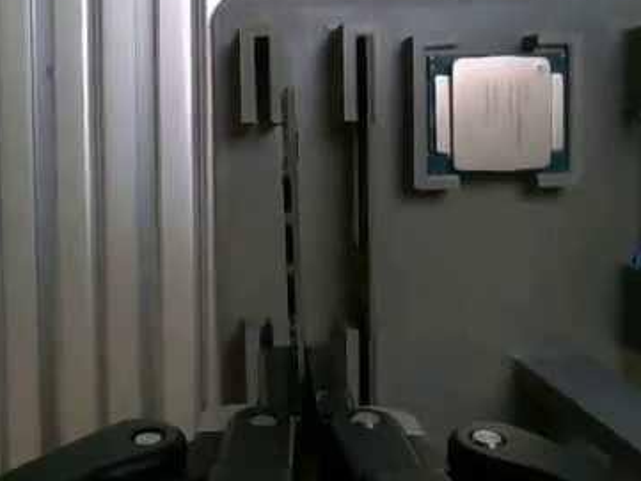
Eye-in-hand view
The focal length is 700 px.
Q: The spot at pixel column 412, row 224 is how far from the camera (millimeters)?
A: Somewhere near 278 mm.
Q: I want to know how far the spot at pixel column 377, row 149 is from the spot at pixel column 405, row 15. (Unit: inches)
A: 2.1 in
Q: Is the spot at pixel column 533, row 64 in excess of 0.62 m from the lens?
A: no
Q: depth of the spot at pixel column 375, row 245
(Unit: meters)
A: Around 0.276 m.
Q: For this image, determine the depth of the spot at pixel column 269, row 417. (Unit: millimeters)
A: Maybe 118 mm.
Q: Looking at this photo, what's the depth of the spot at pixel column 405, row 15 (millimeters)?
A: Somewhere near 267 mm.
